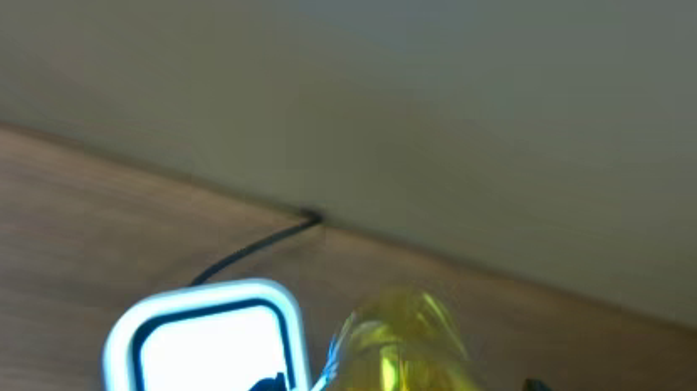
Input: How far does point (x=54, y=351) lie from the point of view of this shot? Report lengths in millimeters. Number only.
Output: 303
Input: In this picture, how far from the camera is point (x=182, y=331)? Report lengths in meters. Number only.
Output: 0.250
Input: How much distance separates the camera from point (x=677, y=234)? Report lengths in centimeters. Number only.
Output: 40.4
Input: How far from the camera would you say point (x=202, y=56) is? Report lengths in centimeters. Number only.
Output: 29.5
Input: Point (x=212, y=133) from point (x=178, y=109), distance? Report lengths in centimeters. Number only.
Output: 2.5
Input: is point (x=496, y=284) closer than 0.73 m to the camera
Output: Yes.
